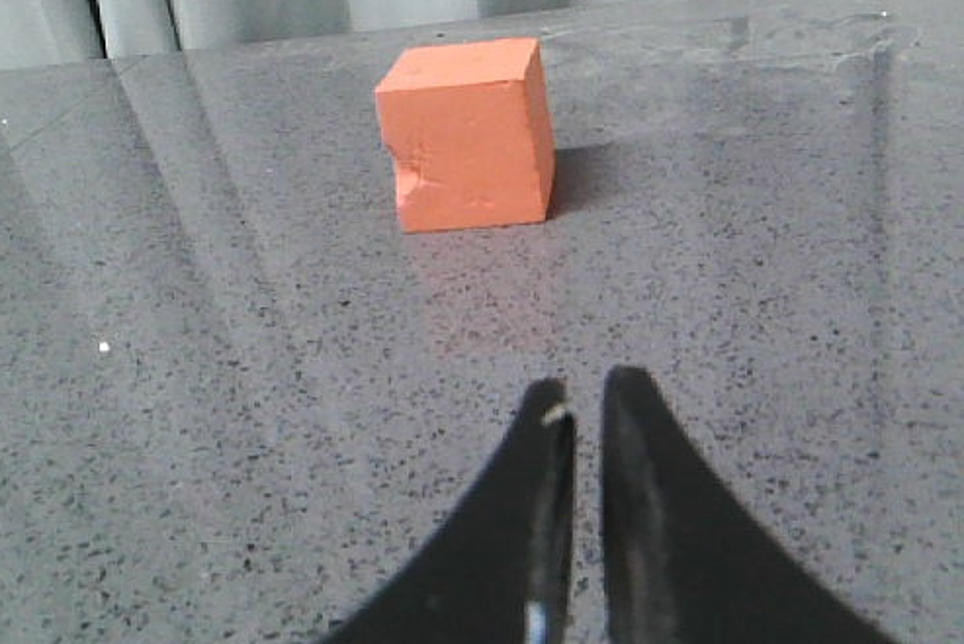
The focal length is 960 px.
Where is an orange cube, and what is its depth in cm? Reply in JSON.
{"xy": [464, 108], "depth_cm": 37.0}
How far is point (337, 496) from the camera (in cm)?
25.1
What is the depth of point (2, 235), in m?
0.438
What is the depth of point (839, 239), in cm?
34.8
